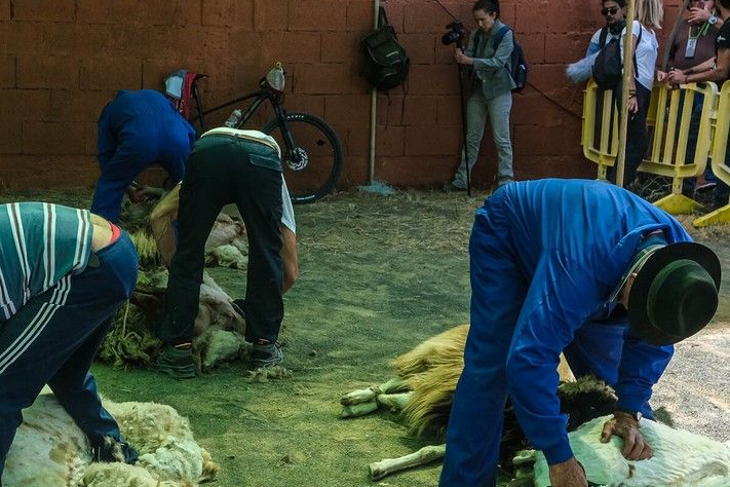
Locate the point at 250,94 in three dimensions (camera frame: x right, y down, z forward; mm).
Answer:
(-967, -1257, 10101)

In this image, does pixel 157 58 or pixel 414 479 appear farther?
pixel 157 58

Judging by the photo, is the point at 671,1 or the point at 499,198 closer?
the point at 499,198

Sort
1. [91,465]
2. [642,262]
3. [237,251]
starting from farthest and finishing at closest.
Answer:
[237,251] → [91,465] → [642,262]

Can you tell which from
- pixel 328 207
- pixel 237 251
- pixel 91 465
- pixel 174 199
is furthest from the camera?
pixel 328 207

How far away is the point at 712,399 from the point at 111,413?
2.51m

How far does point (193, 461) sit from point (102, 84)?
20.6 feet

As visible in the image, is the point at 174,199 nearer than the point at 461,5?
Yes

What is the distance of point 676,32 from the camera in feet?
32.9

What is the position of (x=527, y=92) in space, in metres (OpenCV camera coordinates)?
(1.46, -1.36, 10.77)

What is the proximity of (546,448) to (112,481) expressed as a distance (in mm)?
1400

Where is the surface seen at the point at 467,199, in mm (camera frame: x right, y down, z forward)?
(886, -376, 10320)

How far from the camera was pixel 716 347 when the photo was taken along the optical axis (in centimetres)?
588

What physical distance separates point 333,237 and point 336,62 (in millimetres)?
2283

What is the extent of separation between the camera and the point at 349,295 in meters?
6.92

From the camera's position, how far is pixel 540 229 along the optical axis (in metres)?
3.51

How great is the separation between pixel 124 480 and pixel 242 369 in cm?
174

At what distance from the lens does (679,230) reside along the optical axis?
3.41 meters

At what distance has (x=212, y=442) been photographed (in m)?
4.58

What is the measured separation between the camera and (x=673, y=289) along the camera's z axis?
3037mm

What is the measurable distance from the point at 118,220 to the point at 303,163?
123 inches

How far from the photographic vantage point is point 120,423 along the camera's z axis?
4.29 meters

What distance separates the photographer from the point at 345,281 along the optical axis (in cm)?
728
